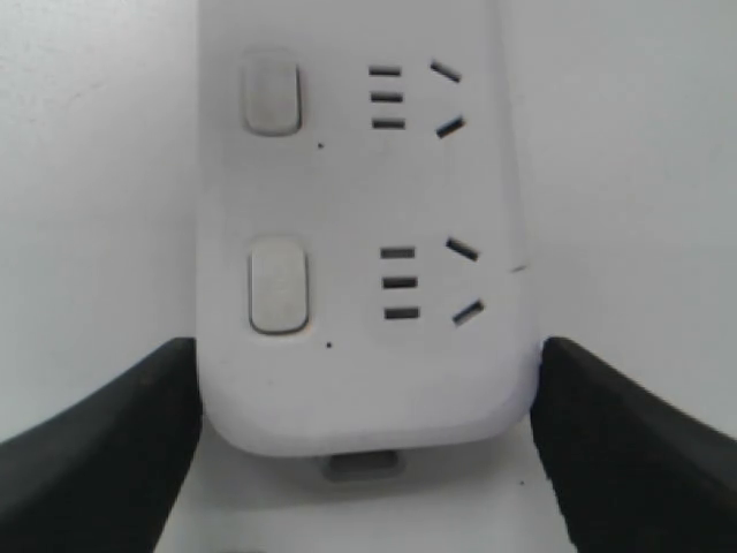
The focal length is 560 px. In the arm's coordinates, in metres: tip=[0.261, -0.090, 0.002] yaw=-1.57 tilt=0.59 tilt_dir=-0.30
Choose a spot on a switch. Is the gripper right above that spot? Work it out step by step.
Switch: pixel (278, 267)
Where the gripper would land: (374, 402)
Error right in the picture: about -0.022 m
Error up in the picture: about 0.027 m
Picture right, in the arm's axes = (cos(yaw), sin(yaw)) = (cos(-1.57), sin(-1.57)) = (0.001, -1.000)
Picture up, in the arm's axes = (-sin(yaw), cos(yaw)) = (1.000, 0.001)
Move = error right * picture right + error up * picture up = -0.022 * (0.001, -1.000) + 0.027 * (1.000, 0.001) = (0.027, 0.022) m
Target = tip + move = (0.261, -0.090) + (0.027, 0.022) = (0.288, -0.068) m
Distance to move = sqrt(0.027^2 + 0.022^2) = 0.035 m
Lined up (within 0.02 m)? 0.035 >= 0.02, so no
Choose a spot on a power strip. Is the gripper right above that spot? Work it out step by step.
Power strip: pixel (366, 322)
Where the gripper would land: (374, 402)
Error right in the picture: about -0.004 m
Error up in the picture: about 0.016 m
Picture right, in the arm's axes = (cos(yaw), sin(yaw)) = (cos(-1.57), sin(-1.57)) = (0.001, -1.000)
Picture up, in the arm's axes = (-sin(yaw), cos(yaw)) = (1.000, 0.001)
Move = error right * picture right + error up * picture up = -0.004 * (0.001, -1.000) + 0.016 * (1.000, 0.001) = (0.016, 0.004) m
Target = tip + move = (0.261, -0.090) + (0.016, 0.004) = (0.277, -0.086) m
Distance to move = sqrt(0.016^2 + 0.004^2) = 0.016 m
Lined up (within 0.02 m)? 0.016 < 0.02, so yes
